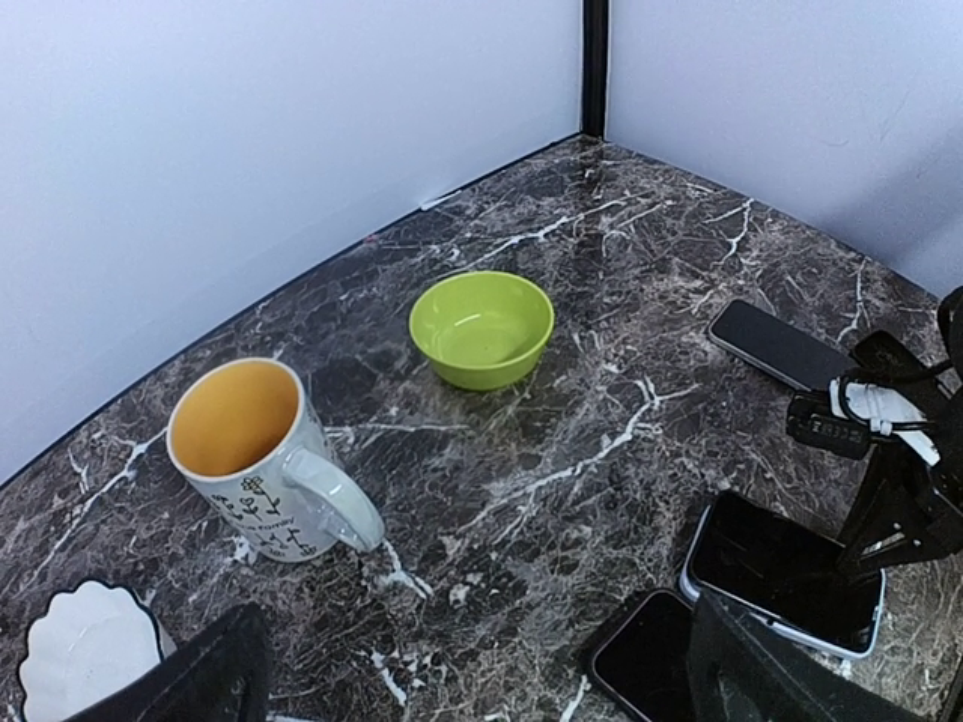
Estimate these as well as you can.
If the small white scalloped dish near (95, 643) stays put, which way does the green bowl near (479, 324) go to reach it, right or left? left
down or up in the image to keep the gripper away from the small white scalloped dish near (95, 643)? up
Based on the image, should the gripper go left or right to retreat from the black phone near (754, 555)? left
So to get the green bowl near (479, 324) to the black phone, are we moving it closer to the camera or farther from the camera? closer
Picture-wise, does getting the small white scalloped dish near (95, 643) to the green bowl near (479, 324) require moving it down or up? up
